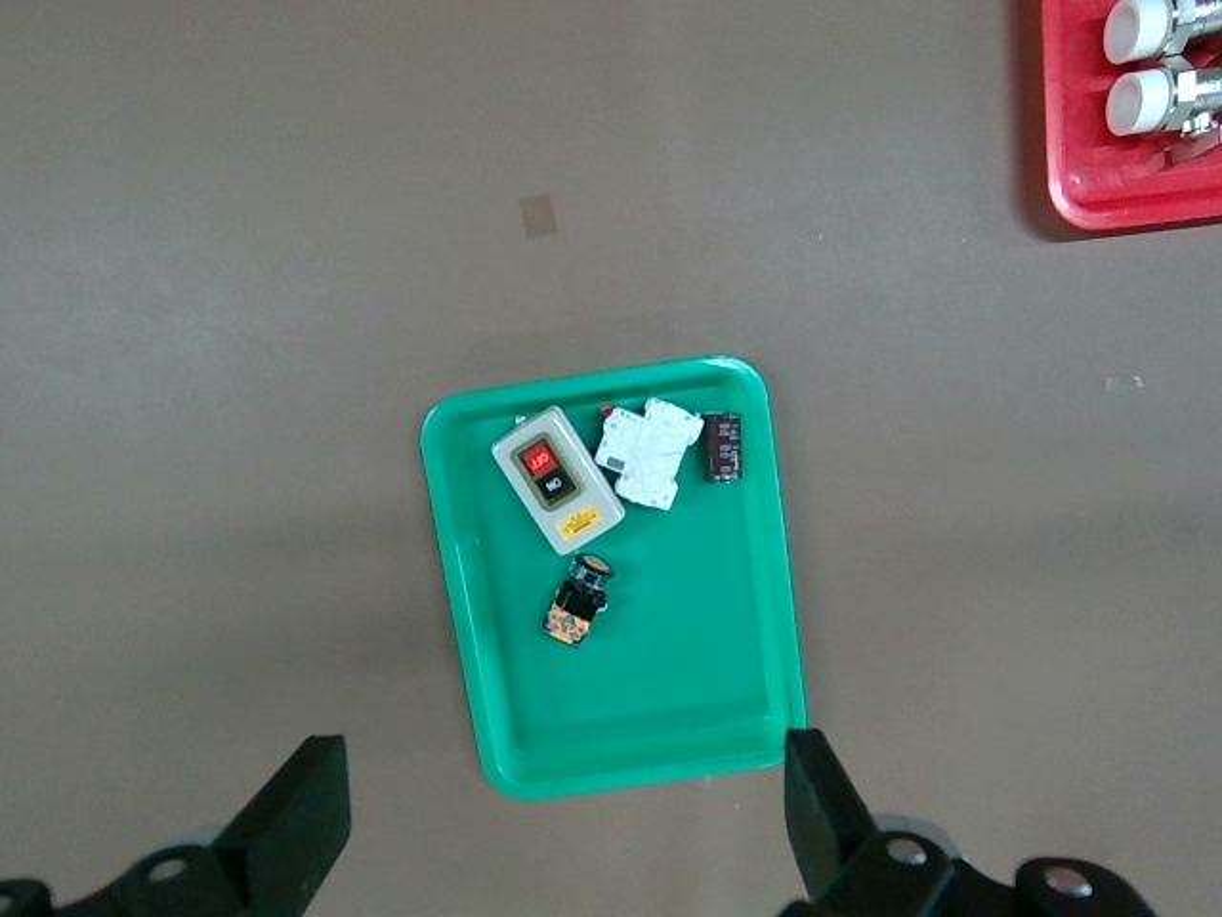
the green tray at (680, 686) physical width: 26.4 cm
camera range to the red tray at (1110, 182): 55.8 cm
